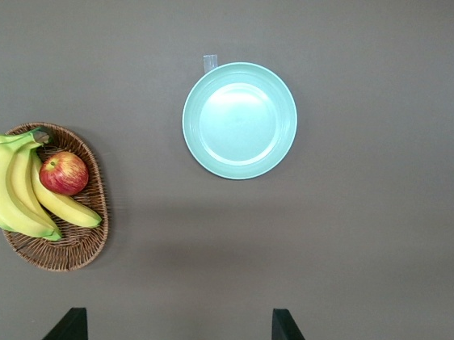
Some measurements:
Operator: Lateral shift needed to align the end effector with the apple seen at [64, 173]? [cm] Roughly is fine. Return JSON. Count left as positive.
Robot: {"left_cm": 21}
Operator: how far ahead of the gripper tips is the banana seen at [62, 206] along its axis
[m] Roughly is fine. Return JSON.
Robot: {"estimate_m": 0.38}
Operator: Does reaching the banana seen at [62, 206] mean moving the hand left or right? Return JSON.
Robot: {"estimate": "left"}
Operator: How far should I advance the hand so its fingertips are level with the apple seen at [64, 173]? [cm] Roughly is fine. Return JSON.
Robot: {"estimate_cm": 36}
